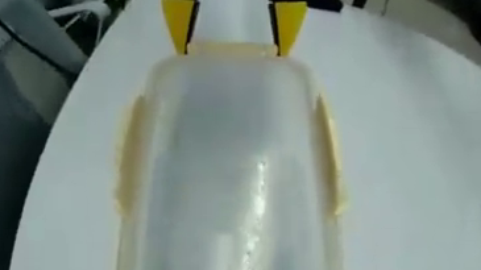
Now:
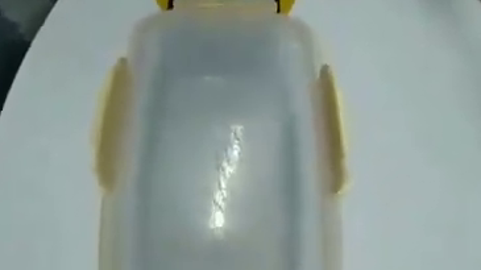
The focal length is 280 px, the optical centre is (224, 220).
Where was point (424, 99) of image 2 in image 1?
[405, 169]
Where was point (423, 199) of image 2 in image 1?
[400, 262]
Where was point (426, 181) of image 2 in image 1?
[403, 245]
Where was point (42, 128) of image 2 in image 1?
[71, 199]
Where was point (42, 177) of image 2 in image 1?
[72, 243]
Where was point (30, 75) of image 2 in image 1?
[57, 145]
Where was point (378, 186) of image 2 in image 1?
[358, 255]
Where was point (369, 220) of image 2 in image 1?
out of view
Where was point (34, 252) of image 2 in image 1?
out of view
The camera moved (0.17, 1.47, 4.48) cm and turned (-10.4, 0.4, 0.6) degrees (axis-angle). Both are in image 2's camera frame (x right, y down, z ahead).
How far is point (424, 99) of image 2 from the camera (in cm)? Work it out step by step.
Match in image 1: (405, 169)
Lens distortion: too large to triangulate
Estimated depth ~ 21.0 cm
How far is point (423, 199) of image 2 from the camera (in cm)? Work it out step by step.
Match in image 1: (400, 262)
Lens distortion: too large to triangulate
Estimated depth ~ 19.7 cm
